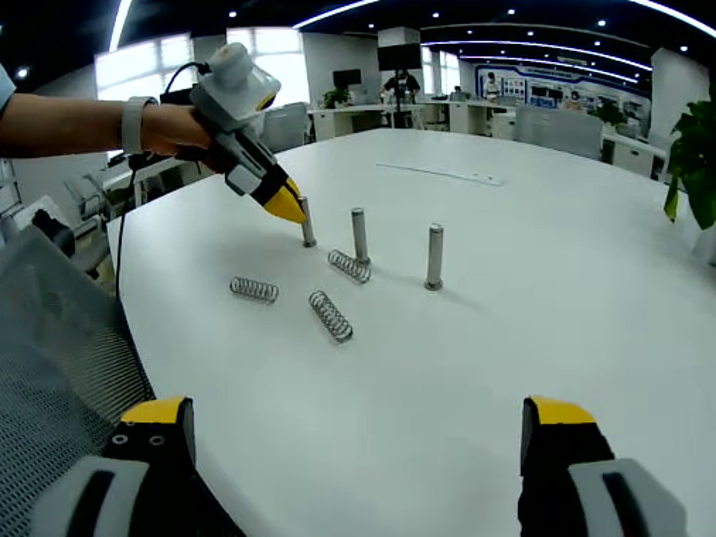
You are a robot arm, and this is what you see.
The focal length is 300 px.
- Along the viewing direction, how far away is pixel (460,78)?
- 592 cm
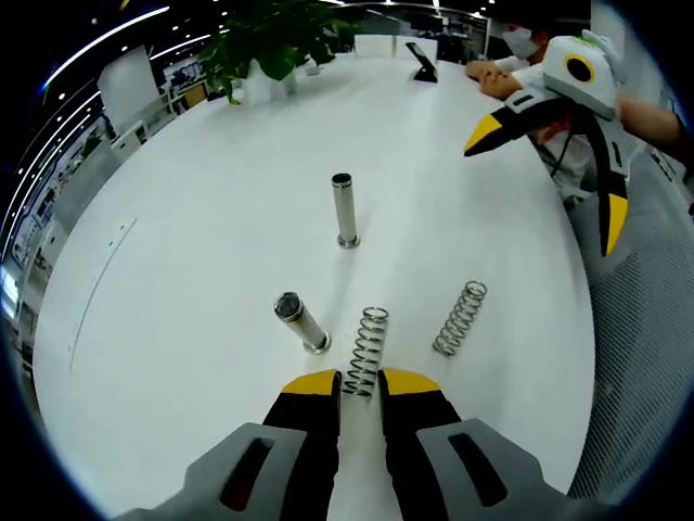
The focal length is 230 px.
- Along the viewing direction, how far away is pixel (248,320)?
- 14 cm
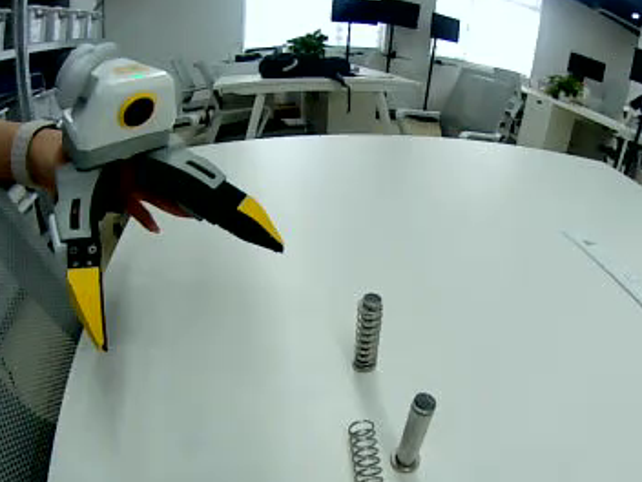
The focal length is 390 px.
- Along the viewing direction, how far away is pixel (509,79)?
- 239 cm
